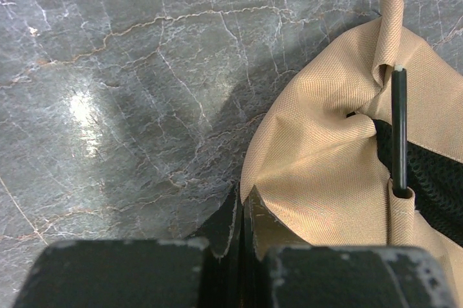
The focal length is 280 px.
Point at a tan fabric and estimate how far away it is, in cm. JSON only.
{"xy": [315, 170], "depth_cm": 15.1}
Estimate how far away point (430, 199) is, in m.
0.155
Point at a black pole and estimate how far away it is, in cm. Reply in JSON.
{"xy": [398, 90], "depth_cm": 12.7}
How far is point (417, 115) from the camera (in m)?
0.163
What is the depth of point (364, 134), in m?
0.145
